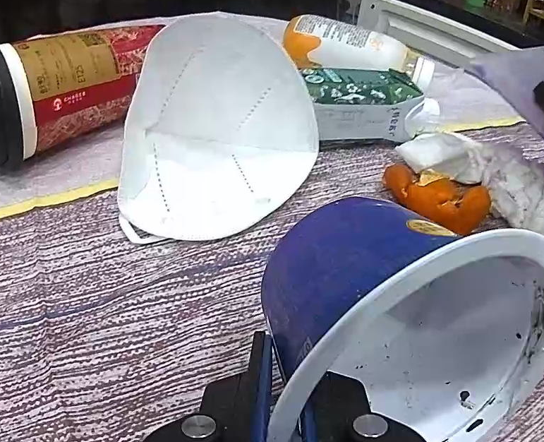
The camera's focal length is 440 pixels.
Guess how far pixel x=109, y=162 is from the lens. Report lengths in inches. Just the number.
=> 10.9
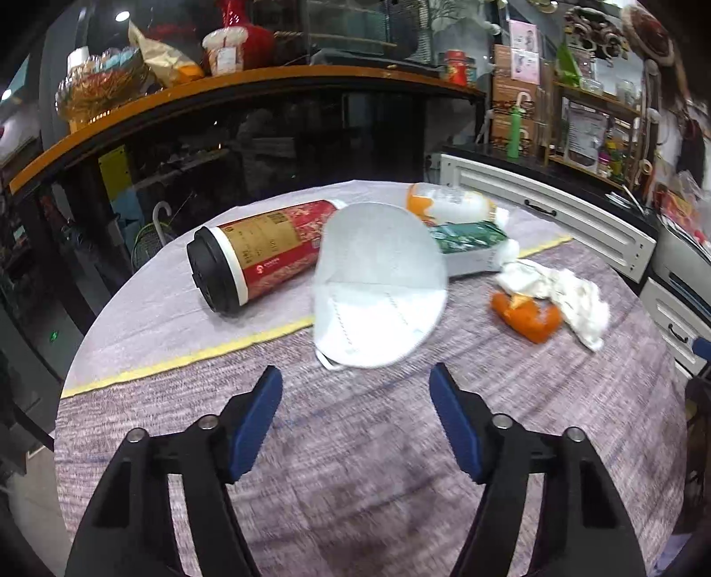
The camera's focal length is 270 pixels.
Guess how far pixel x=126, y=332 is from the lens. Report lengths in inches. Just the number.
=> 9.4
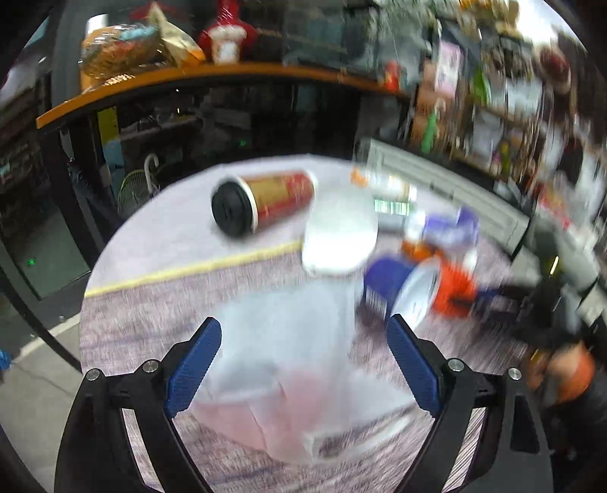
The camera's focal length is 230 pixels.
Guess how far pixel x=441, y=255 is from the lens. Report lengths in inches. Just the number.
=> 11.7
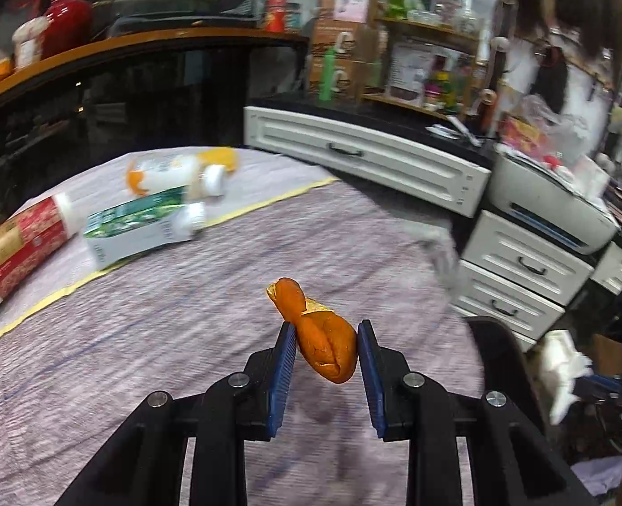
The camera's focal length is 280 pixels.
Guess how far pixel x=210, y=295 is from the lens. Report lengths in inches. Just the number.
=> 8.9
